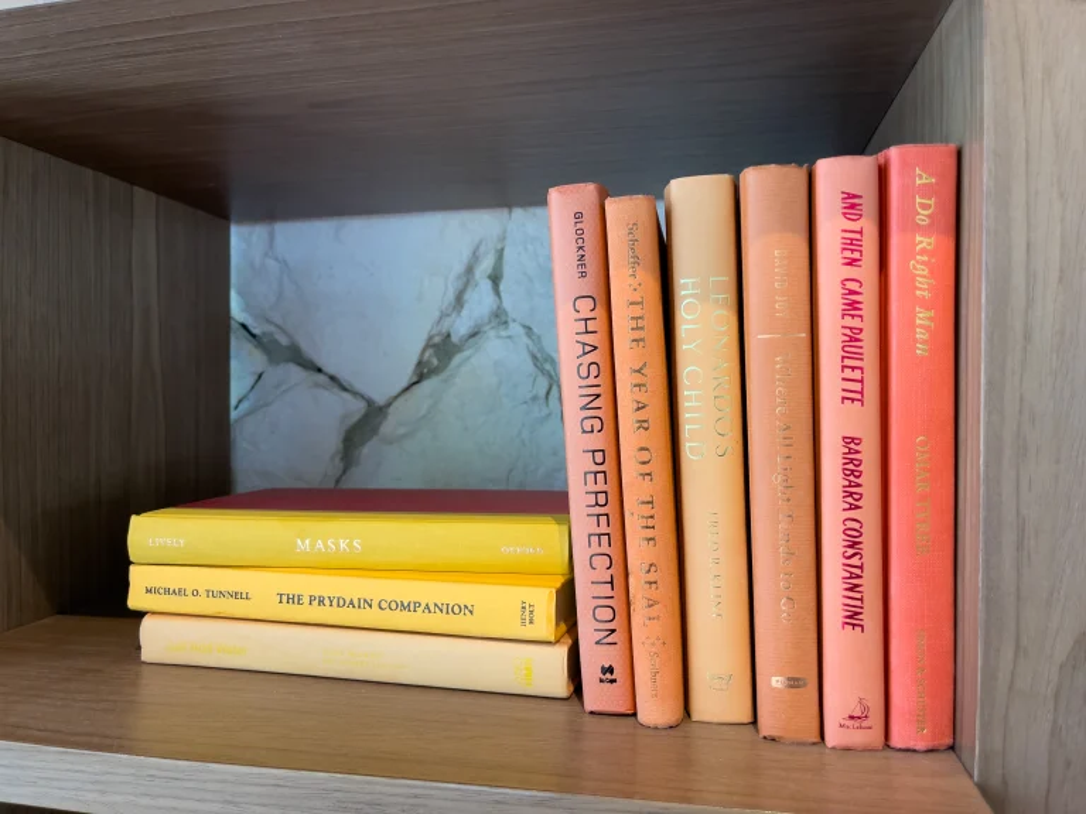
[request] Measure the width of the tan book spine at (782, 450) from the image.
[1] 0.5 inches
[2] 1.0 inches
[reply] [2]
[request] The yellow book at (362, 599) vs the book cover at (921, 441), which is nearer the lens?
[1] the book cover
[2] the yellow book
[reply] [1]
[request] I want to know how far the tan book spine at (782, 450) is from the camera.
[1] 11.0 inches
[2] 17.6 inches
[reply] [2]
